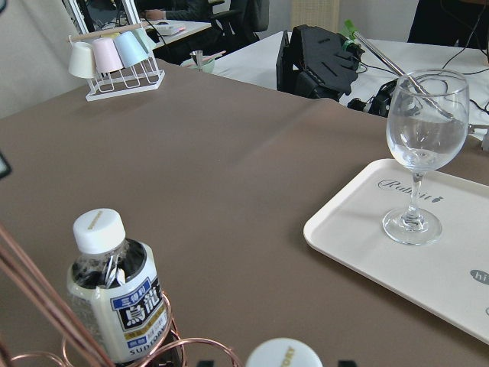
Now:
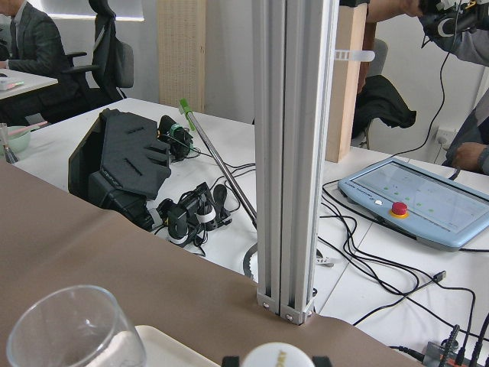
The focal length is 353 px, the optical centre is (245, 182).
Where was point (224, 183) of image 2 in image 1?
hidden
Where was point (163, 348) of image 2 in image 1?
[408, 173]
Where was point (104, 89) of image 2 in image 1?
[243, 33]
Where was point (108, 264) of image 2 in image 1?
[337, 130]
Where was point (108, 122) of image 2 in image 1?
[302, 34]
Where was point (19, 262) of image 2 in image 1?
[265, 130]
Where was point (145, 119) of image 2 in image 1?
[329, 32]
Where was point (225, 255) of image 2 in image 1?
hidden
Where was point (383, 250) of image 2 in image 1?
out of view
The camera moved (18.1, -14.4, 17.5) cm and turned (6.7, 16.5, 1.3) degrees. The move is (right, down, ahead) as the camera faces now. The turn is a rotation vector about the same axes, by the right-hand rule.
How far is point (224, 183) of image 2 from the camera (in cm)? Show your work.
Match in image 1: hidden, so can't triangulate
Depth: about 92.7 cm
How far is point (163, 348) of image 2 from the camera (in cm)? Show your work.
Match in image 1: (408, 173)
Lens distortion: small
Without the rotation = (408, 173) rotated by (-6.7, -16.5, -1.3) degrees = (297, 211)
Disparity in y = 211 - 348 = -137 px
Pixels from centre = 211 - 182 = 29 px
Depth = (focal length * move down - pixels from centre * move ahead) / disparity = (353 * (-14.4) - 29 * 17.5) / (-137) = (-5083.2 - 507.5) / (-137) = -5590.7 / (-137) = 40.8 cm
